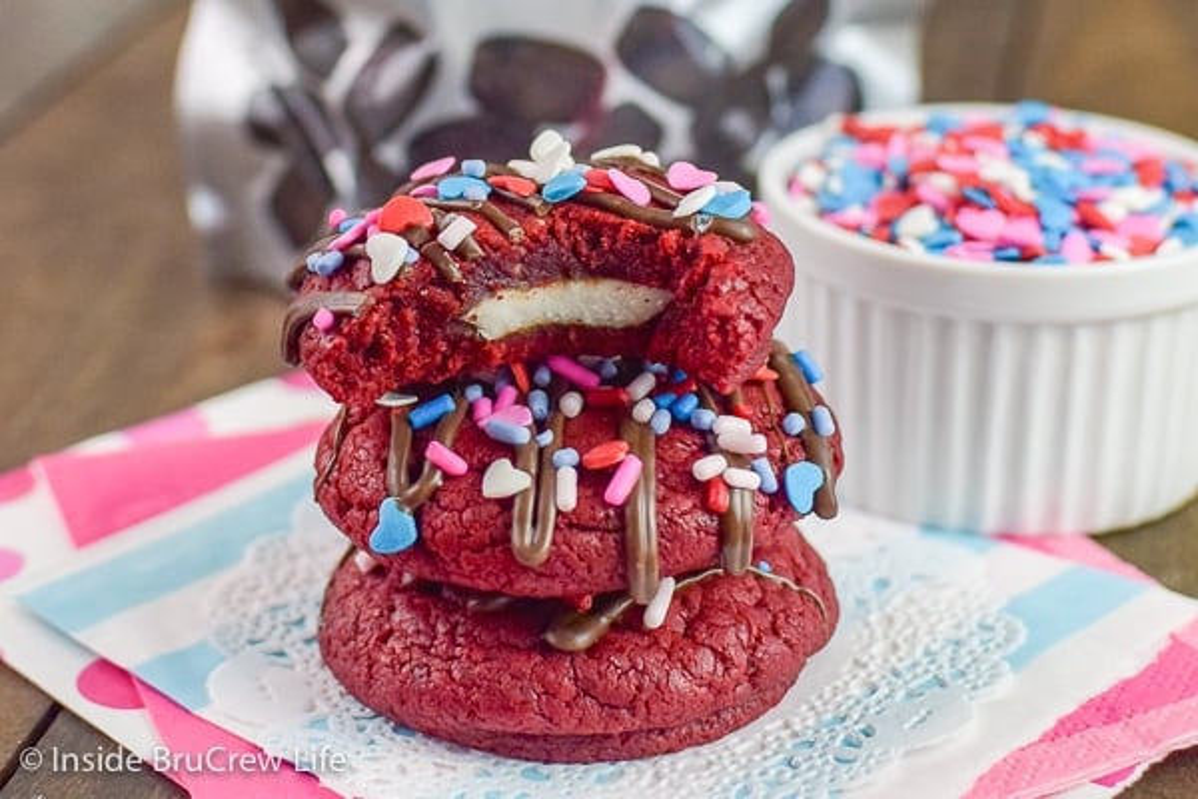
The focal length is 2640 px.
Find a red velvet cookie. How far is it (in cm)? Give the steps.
Pixel: (588, 452)
Edges: (320, 500), (839, 464)
Span in the image = √((839 − 320)² + (500 − 464)²) = 520 px
Real span ≈ 6.4 cm
Distance from the camera = focal length × real span ÷ span in the image = 2640 × 6.4 ÷ 520 = 32.5 cm
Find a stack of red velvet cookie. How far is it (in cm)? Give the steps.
Pixel: (566, 456)
Edges: (512, 162), (625, 756)
Span in the image = √((625 − 512)² + (756 − 162)²) = 605 px
Real span ≈ 7.5 cm
Distance from the camera = focal length × real span ÷ span in the image = 2640 × 7.5 ÷ 605 = 32.7 cm
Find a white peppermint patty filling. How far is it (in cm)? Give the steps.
Pixel: (568, 306)
Edges: (464, 316), (671, 296)
Span in the image = √((671 − 464)² + (316 − 296)²) = 208 px
Real span ≈ 2.6 cm
Distance from the camera = focal length × real span ÷ span in the image = 2640 × 2.6 ÷ 208 = 33.0 cm
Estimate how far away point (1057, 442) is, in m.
0.393
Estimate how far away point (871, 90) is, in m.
0.484
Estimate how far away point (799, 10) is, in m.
0.472
